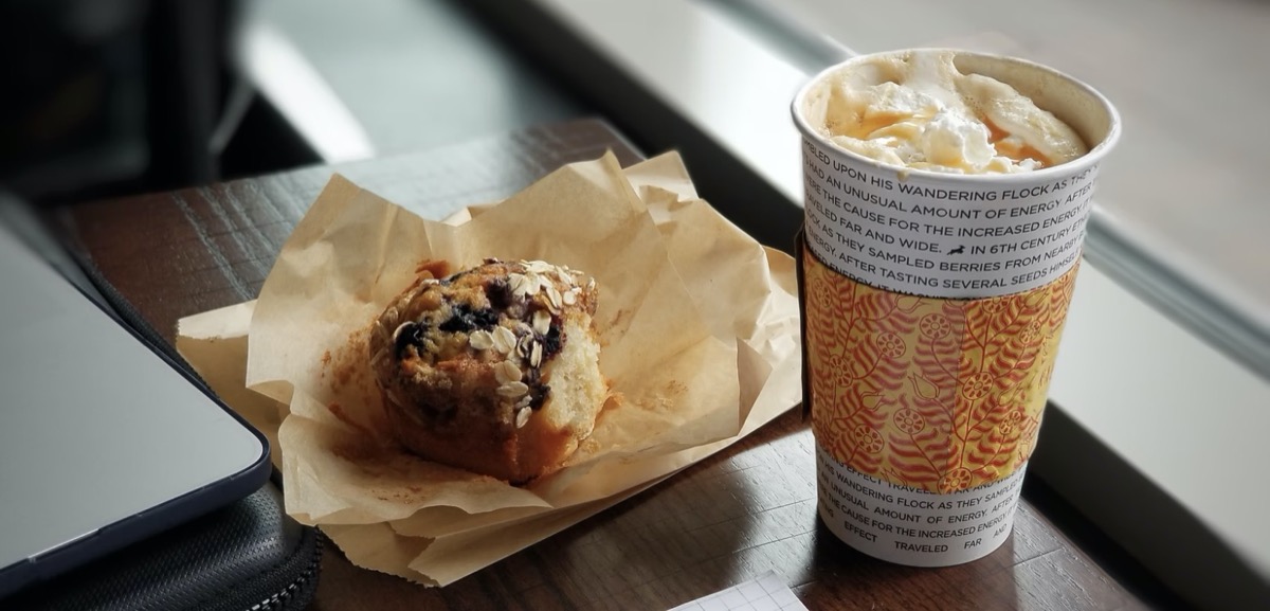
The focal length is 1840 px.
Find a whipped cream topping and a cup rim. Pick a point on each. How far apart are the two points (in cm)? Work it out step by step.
Whipped cream topping: pixel (941, 117), depth ≈ 50.8 cm
Cup rim: pixel (955, 177), depth ≈ 48.0 cm
Gap across the image ≈ 1.8 cm
Depth gap = 50.8 - 48.0 = 2.8 cm
Total distance = √(gap across the image² + depth gap²) = √(1.8² + 2.8²) = 3.3 cm
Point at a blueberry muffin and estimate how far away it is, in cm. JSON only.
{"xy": [491, 366], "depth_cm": 55.9}
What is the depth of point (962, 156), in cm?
50.3
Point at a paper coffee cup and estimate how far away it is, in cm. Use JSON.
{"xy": [938, 325], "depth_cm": 50.6}
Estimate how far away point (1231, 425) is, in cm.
65.8
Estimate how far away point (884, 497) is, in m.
0.544
